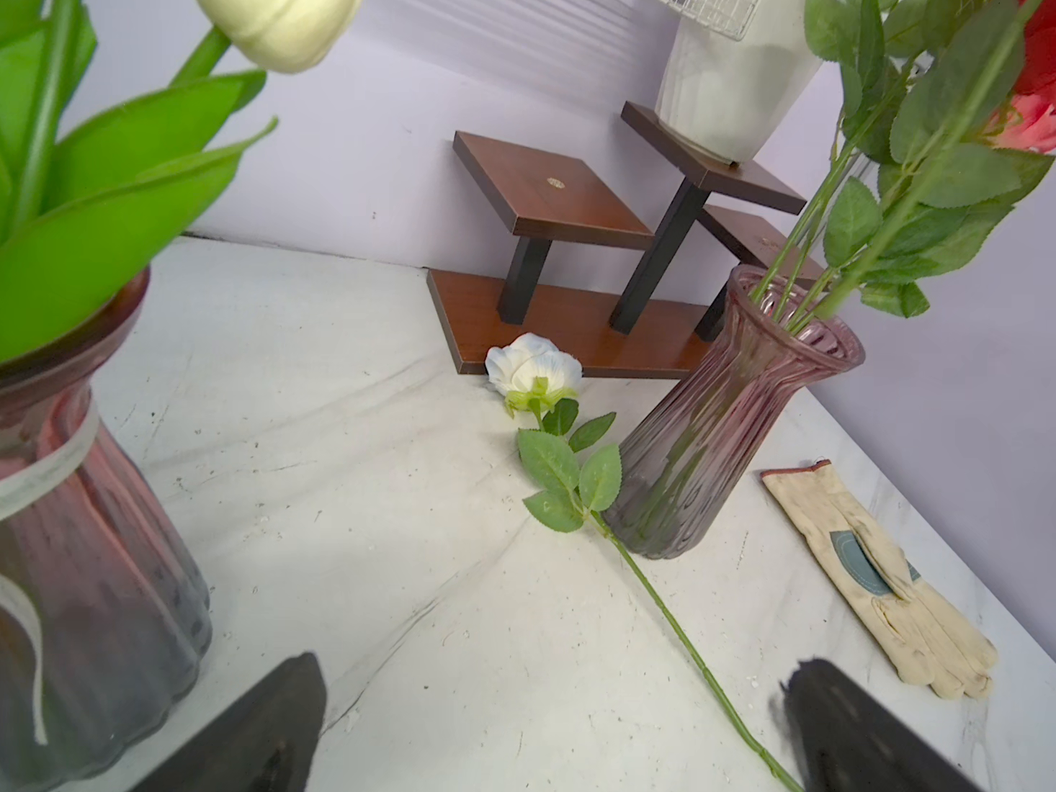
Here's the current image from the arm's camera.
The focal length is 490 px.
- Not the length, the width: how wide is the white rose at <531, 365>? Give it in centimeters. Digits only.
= 7.3
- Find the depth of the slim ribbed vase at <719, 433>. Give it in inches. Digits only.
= 13.4
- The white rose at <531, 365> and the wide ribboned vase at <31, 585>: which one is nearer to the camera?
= wide ribboned vase
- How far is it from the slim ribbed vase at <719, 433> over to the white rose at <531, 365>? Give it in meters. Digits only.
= 0.184
